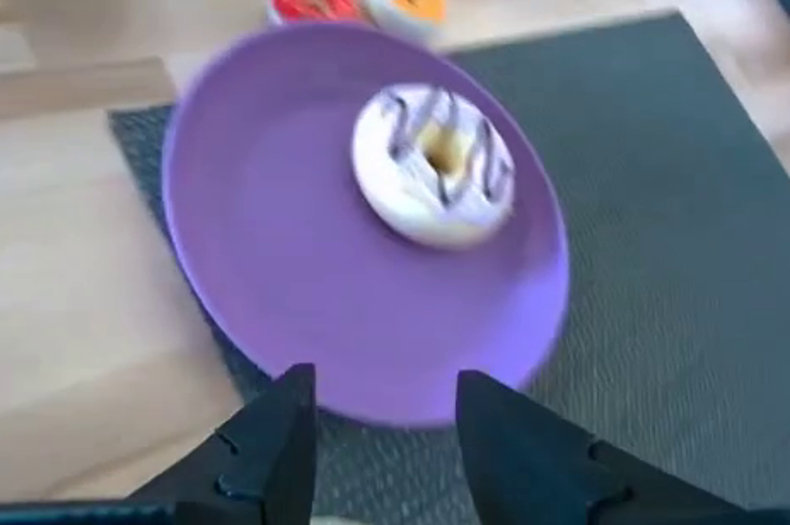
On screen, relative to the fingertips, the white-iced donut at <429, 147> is higher.
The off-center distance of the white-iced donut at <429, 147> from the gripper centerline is 3 cm to the right.
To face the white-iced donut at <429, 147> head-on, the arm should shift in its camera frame up.
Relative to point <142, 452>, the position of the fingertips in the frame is higher.
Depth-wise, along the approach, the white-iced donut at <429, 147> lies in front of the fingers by 17 cm.
